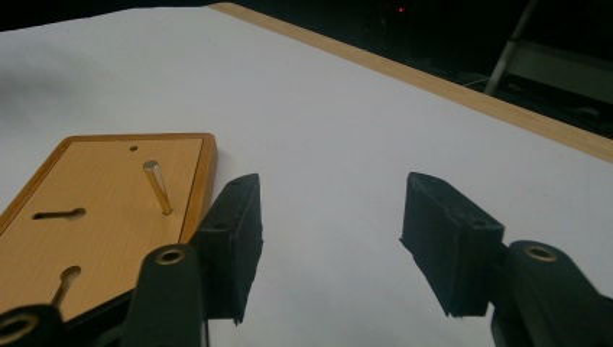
how far apart the thin metal pin at (156,187) and the spot at pixel (487,195)
Use centimetres. Leave out the unit.
Answer: 24.9
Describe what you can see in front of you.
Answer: My two dark gripper fingers are spread apart above a white tabletop with a light wooden edge. On the left is a wooden board with slots cut into it and a thin metal pin standing up from it. Beyond the table the background is mostly dark, with a small red light near the top.
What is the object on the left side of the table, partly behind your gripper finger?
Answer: It is a wooden board with rounded corners, keyhole-like slots and a metal pin sticking up from it.
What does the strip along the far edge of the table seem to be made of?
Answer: Light-coloured wood
